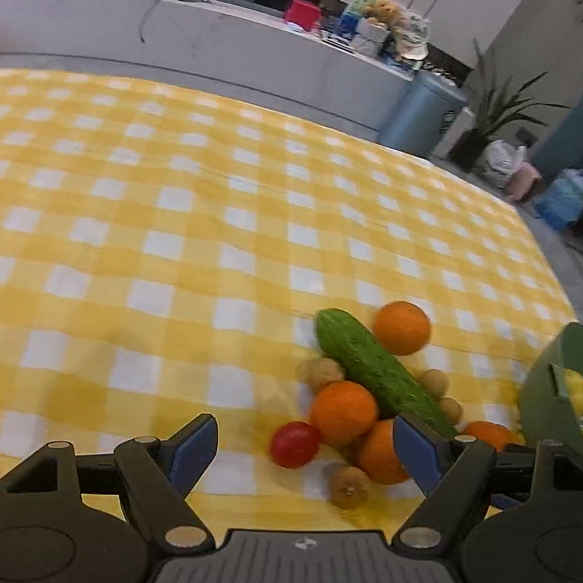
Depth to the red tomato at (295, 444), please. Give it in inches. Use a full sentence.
The distance between the lens and the red tomato at (295, 444) is 8.8 in.
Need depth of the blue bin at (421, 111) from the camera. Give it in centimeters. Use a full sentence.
The blue bin at (421, 111) lies at roughly 139.7 cm from the camera.
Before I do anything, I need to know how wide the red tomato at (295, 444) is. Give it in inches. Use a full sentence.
To fit around the red tomato at (295, 444), the fingers should spread 1.1 in.
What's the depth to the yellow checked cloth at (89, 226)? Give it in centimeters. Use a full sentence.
The range from the camera to the yellow checked cloth at (89, 226) is 27.1 cm.
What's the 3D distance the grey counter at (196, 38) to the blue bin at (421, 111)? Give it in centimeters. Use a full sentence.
From the grey counter at (196, 38) to the blue bin at (421, 111) it is 93.6 cm.
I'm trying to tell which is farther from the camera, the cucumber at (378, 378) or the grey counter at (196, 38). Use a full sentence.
Comparing the grey counter at (196, 38) and the cucumber at (378, 378), the more distant object is the grey counter.
